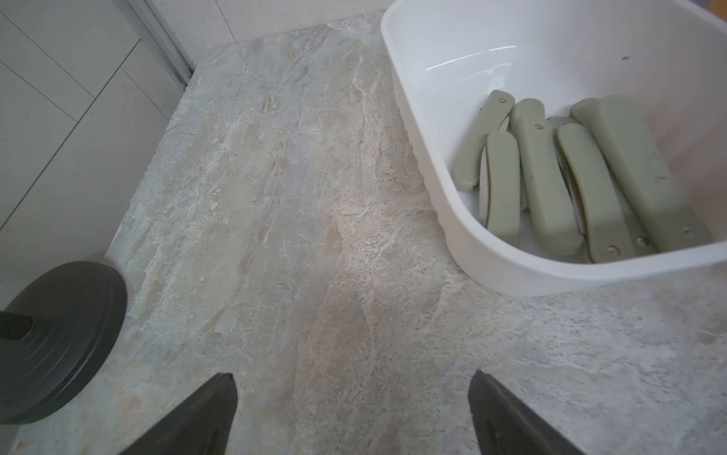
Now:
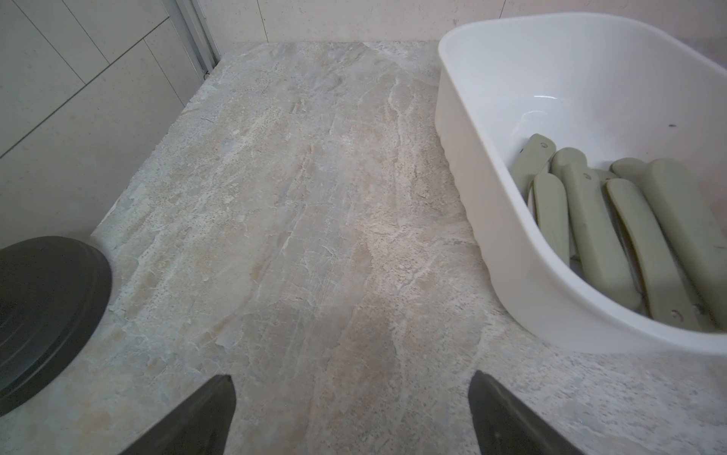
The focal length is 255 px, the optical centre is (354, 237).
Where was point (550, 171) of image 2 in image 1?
[508, 125]
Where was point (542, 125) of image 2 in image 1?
[506, 78]
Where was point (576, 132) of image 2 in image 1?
[539, 80]
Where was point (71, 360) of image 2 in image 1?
[104, 359]
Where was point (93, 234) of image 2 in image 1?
[107, 255]
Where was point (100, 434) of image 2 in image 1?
[134, 413]
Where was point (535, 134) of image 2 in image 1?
[494, 90]
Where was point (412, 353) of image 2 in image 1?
[379, 317]
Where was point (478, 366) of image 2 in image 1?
[437, 321]
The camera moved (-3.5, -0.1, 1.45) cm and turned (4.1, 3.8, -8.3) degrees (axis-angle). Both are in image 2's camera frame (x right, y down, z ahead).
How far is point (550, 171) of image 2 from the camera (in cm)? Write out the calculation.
Match in image 1: (508, 125)
Lens distortion: small
Without the rotation = (508, 125) rotated by (-4.1, -3.8, 8.3) degrees = (495, 170)
Parallax in x = 495 - 550 = -55 px
Pixels from centre = 495 - 354 = 141 px
Depth = (focal length * move right - pixels from centre * move ahead) / parallax = (255 * (-3.5) - 141 * 1.45) / (-55) = (-892.5 - 204.45) / (-55) = -1096.95 / (-55) = 19.9 cm
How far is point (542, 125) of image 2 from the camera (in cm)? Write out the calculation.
Match in image 1: (506, 78)
Lens distortion: small, but non-square pixels can throw off triangulation
Depth ~ 22.7 cm
